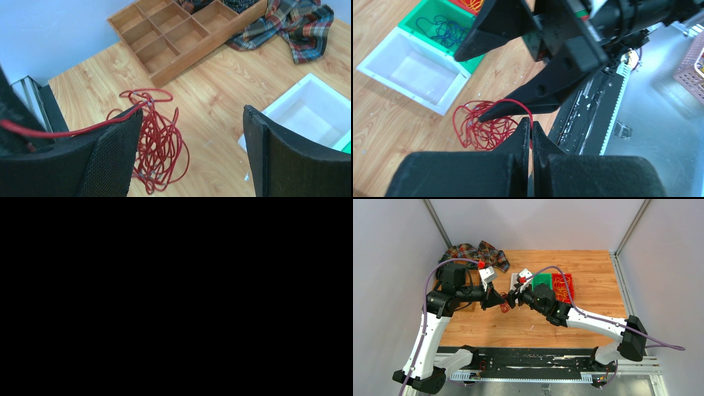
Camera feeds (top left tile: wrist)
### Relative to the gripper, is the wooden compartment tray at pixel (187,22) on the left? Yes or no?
Yes

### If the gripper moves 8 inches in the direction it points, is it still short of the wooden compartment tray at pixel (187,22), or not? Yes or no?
Yes

